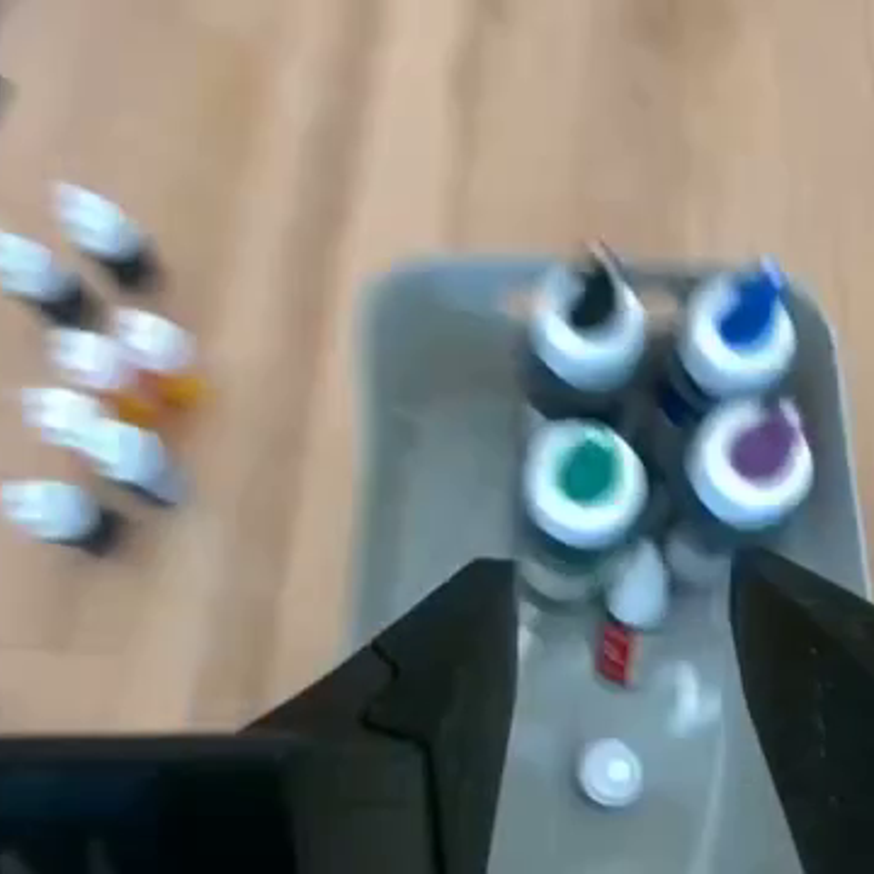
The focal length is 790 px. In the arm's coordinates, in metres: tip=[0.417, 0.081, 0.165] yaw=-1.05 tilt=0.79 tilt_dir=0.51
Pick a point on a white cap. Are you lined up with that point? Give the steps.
White cap: at (608, 763)
Spot straight below the gripper: (571, 703)
Offset right in the picture ≈ 0.009 m
Offset up in the picture ≈ -0.020 m
Picture right, in the arm's axes = (cos(yaw), sin(yaw)) = (cos(-1.05), sin(-1.05)) = (0.498, -0.867)
Picture up, in the arm's axes = (-sin(yaw), cos(yaw)) = (0.867, 0.498)
Move = offset right · picture right + offset up · picture up = 0.009 · (0.498, -0.867) + (-0.020) · (0.867, 0.498) = (-0.013, -0.018) m
Target = tip + move = (0.417, 0.081) + (-0.013, -0.018) = (0.404, 0.063) m
Distance to move = √((-0.013)² + (-0.018)²) = 0.022 m
Lined up (within 0.02 m)? 0.022 ≥ 0.02, so no
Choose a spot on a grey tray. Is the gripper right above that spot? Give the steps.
Grey tray: at (445, 304)
Spot straight below the gripper: (571, 703)
Offset right in the picture ≈ -0.041 m
Offset up in the picture ≈ 0.108 m
Picture right, in the arm's axes = (cos(yaw), sin(yaw)) = (cos(-1.05), sin(-1.05)) = (0.498, -0.867)
Picture up, in the arm's axes = (-sin(yaw), cos(yaw)) = (0.867, 0.498)
Move = offset right · picture right + offset up · picture up = -0.041 · (0.498, -0.867) + 0.108 · (0.867, 0.498) = (0.073, 0.089) m
Target = tip + move = (0.417, 0.081) + (0.073, 0.089) = (0.490, 0.170) m
Distance to move = √(0.073² + 0.089²) = 0.115 m
Lined up (within 0.02 m)? 0.115 ≥ 0.02, so no
